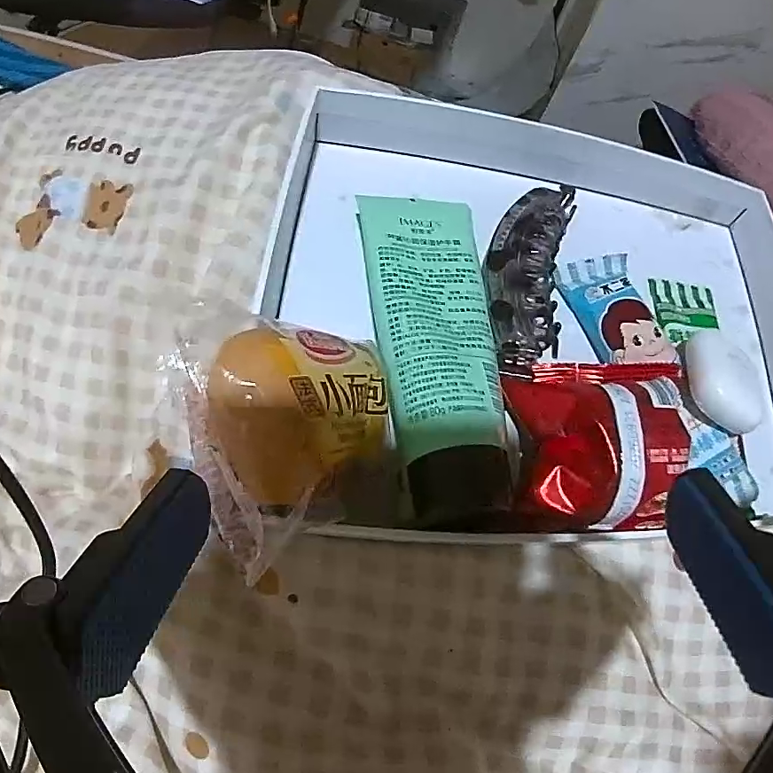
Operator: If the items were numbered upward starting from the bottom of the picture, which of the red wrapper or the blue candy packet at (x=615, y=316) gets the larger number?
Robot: the blue candy packet
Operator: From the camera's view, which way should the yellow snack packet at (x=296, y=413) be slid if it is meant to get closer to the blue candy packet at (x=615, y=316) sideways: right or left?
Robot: right
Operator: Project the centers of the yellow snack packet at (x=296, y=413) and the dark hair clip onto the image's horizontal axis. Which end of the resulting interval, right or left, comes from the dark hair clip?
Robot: right
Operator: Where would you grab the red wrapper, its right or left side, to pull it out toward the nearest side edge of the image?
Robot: right
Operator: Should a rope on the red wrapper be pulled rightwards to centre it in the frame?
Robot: no
